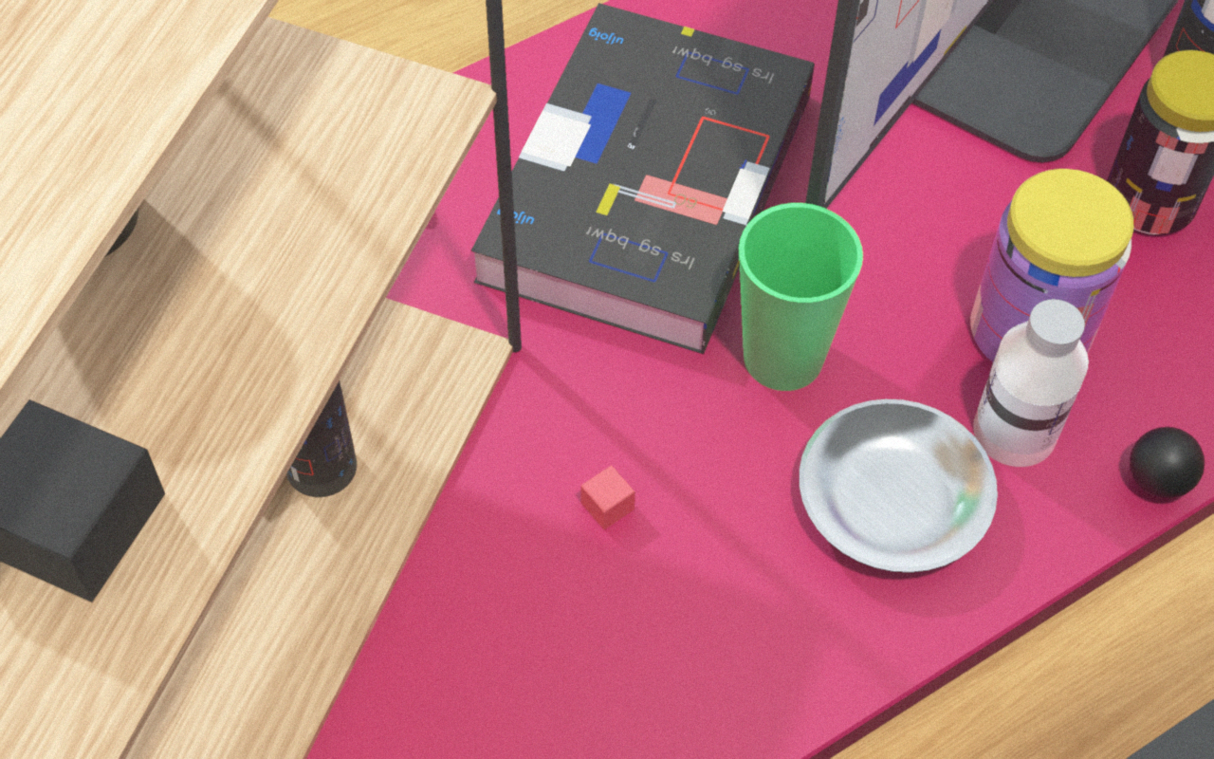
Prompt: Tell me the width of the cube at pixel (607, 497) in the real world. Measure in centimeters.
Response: 2.8 centimetres

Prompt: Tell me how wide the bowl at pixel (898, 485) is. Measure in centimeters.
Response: 11.5 centimetres

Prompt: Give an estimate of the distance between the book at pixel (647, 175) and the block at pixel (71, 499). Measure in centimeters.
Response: 51.6 centimetres

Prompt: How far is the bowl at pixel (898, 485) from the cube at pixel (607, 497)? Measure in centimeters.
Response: 17.7 centimetres

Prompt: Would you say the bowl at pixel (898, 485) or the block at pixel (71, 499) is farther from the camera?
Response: the bowl

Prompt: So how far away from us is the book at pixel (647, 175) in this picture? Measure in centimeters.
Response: 116.2 centimetres

